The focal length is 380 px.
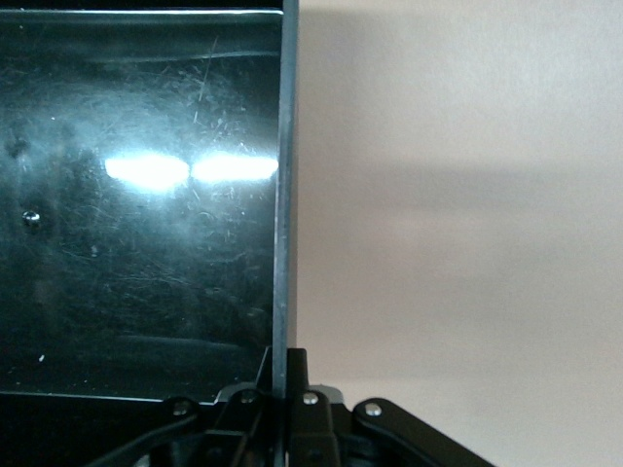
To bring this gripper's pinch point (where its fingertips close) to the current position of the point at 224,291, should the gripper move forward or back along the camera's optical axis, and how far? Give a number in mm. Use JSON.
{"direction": "forward", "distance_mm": 53}

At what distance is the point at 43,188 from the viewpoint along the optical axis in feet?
0.707

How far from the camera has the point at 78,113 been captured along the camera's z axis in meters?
0.209

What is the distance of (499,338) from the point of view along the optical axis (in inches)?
11.43

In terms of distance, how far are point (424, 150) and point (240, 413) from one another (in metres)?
0.195

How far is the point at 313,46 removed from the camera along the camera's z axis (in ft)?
0.726

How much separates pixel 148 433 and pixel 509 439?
0.331 meters

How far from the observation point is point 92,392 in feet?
0.727

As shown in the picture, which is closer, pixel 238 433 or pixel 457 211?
pixel 238 433

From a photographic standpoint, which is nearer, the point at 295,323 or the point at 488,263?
the point at 295,323

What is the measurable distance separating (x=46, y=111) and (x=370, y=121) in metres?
0.188

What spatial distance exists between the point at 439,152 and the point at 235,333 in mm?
171

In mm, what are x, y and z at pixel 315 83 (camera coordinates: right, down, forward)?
(1, -92, 228)

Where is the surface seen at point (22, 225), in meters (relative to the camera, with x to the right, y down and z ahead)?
(-0.171, -0.006, 0.219)

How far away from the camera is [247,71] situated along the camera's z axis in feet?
0.660

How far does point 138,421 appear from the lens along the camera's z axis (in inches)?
4.18

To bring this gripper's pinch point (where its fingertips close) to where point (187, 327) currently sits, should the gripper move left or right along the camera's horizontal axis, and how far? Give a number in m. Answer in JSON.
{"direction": "left", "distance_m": 0.063}

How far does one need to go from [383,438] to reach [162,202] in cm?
17.0

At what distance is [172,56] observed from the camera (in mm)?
203

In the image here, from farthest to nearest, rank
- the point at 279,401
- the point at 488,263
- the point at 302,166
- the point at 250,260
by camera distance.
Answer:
1. the point at 488,263
2. the point at 302,166
3. the point at 250,260
4. the point at 279,401

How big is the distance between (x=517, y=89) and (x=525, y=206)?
79 millimetres

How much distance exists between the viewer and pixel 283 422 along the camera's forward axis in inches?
4.80

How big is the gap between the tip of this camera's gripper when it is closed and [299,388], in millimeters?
40

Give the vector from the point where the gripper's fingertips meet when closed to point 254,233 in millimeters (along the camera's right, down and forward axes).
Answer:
(-23, -61, 49)

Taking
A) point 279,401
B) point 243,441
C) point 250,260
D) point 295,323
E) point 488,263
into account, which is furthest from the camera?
point 488,263

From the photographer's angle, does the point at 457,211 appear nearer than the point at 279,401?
No

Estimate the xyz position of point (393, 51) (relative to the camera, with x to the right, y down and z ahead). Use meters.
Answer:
(0.048, -0.111, 0.225)
